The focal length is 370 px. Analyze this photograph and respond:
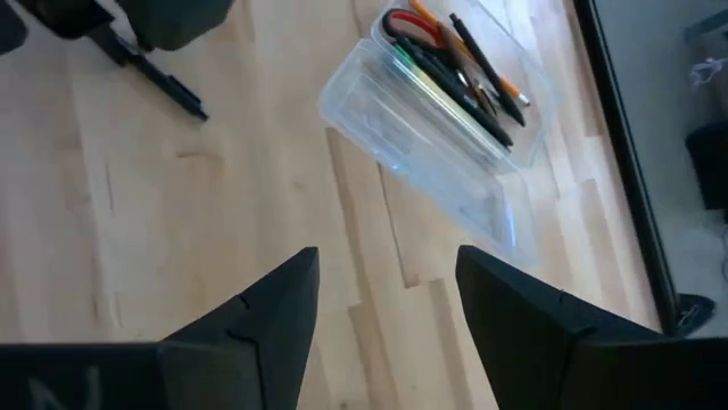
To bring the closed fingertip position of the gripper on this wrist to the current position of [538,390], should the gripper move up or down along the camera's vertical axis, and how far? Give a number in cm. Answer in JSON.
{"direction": "down", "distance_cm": 1.7}

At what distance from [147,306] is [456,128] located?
0.321m

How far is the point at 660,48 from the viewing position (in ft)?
8.031

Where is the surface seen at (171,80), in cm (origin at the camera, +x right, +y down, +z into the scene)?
(-14.5, -9.2, 27.8)

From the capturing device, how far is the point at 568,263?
429 mm

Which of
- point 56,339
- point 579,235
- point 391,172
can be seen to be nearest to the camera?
point 56,339

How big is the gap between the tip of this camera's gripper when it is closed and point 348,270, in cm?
21.5

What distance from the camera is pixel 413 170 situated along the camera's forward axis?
0.362 metres

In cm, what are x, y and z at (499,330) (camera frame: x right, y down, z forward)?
(3.1, 2.9, 8.3)

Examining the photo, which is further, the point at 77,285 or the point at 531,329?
the point at 77,285

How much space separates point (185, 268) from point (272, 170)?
99mm

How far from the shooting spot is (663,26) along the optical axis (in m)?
2.500

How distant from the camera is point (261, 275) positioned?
0.290m

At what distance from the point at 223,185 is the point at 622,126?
504 millimetres

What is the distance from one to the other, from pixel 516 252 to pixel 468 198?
0.272ft

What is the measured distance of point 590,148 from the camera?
0.479 meters

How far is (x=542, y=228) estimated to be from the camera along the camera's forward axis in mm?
420

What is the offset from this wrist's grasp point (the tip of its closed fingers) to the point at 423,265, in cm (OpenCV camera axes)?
(4.6, 4.1, 24.1)

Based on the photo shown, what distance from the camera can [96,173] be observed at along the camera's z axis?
10.04 inches

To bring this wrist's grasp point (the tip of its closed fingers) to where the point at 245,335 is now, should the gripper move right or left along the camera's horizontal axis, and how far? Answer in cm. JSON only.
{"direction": "left", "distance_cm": 2.9}

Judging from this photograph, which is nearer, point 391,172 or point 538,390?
point 538,390

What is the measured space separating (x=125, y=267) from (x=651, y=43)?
10.383 feet

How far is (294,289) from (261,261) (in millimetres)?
228

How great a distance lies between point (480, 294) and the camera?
9.2cm

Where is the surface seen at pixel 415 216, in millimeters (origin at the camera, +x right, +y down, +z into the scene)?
(50, 13, 355)

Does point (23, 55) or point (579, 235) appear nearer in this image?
point (23, 55)

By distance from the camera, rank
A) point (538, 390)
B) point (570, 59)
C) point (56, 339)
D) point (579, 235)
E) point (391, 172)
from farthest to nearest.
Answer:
point (570, 59) → point (579, 235) → point (391, 172) → point (56, 339) → point (538, 390)
